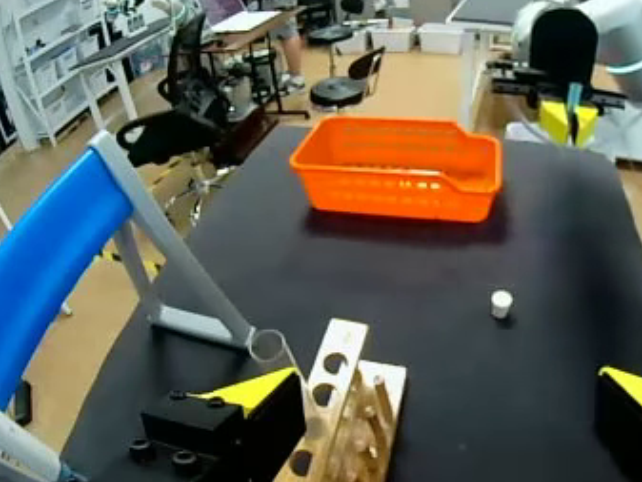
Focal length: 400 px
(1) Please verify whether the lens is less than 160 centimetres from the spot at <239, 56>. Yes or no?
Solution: No
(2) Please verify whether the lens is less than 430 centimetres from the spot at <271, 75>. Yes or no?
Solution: Yes
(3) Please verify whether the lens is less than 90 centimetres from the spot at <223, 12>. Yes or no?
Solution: No
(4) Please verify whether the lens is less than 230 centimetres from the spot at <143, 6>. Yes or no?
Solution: No
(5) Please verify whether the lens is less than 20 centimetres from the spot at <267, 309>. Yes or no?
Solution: No
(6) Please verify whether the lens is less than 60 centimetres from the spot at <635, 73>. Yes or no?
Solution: Yes
